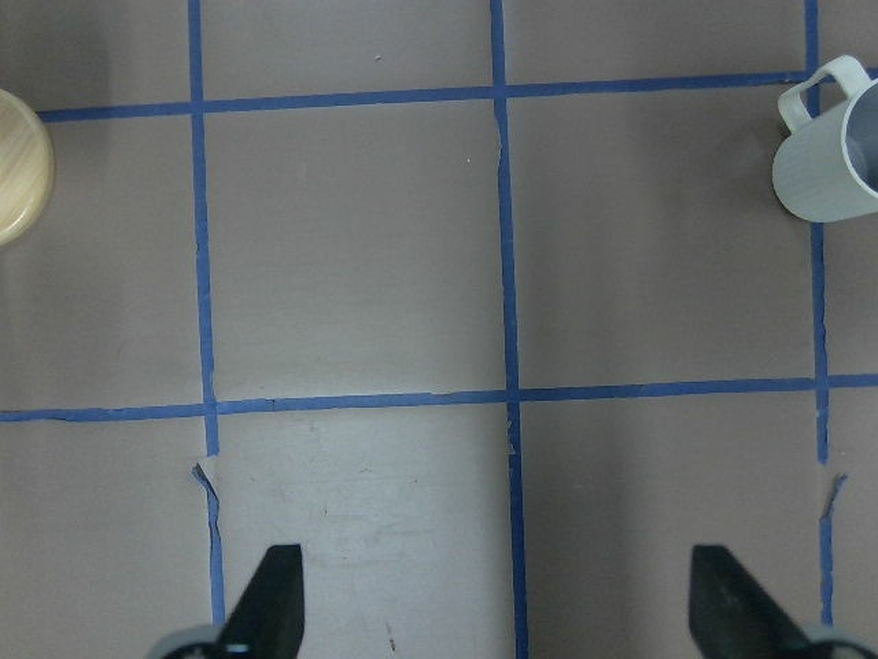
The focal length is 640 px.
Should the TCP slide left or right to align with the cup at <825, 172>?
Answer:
right
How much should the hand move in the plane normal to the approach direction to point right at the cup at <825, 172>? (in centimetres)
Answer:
right: 23.9 centimetres, up: 13.3 centimetres
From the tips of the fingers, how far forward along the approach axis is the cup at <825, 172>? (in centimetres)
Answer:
approximately 27.9 centimetres
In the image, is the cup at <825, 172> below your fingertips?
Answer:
no
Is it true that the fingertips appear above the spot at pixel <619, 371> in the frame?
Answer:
no
